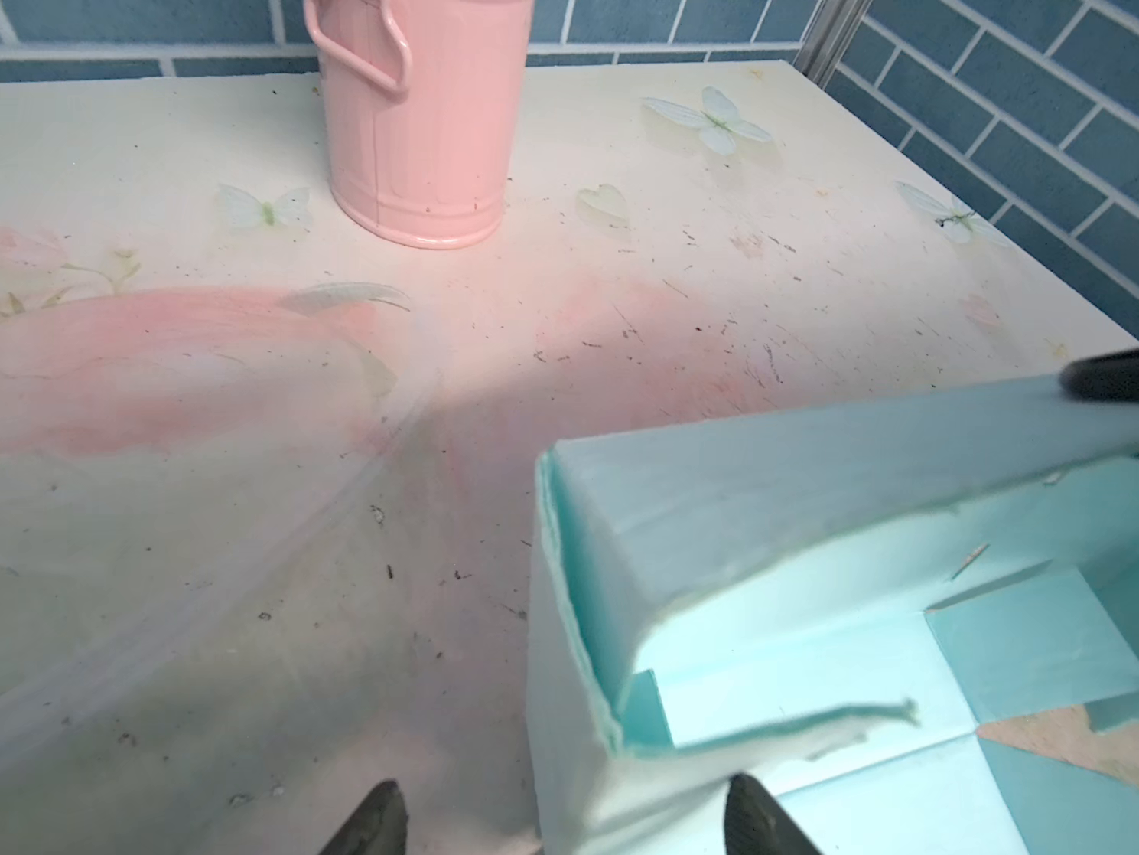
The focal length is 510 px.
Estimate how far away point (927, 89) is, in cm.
55.3
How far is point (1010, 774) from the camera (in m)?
0.193
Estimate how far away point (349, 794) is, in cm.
14.8
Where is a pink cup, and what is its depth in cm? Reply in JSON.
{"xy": [421, 62], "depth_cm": 20.6}
